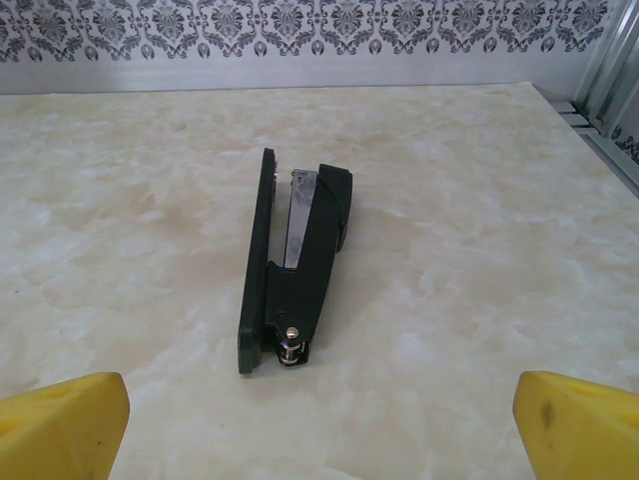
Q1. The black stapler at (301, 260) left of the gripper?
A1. Yes

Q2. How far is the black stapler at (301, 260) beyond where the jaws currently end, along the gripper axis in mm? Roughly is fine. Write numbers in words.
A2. One hundred seventeen millimetres

